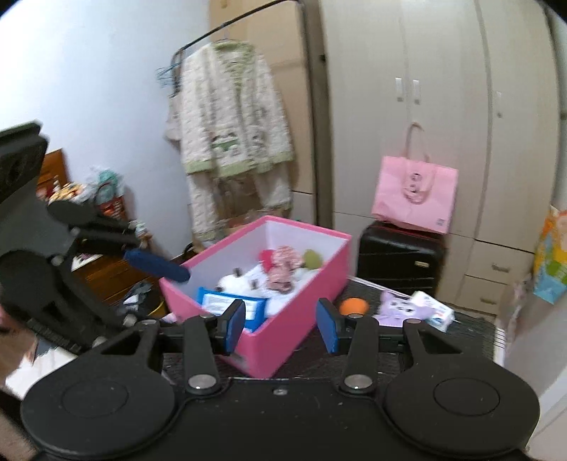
**Question:** Depth of the orange ball located at 352,306 from the viewer? Measure in cm.
**Answer:** 42.6 centimetres

**Question:** Estimate the distance from the camera to the black suitcase located at 400,261. Measure in cm.
**Answer:** 94.1 centimetres

**Question:** how far away is the pink bag located at 415,197 from the camera in this shot
Measure in cm.
**Answer:** 90.5 centimetres

**Question:** how far away is the purple plush located at 395,307 from the camera in this shot
Measure in cm.
**Answer:** 40.4 centimetres

**Question:** Distance of the tissue pack located at 437,309 from the lens? Measure in cm.
**Answer:** 39.5 centimetres

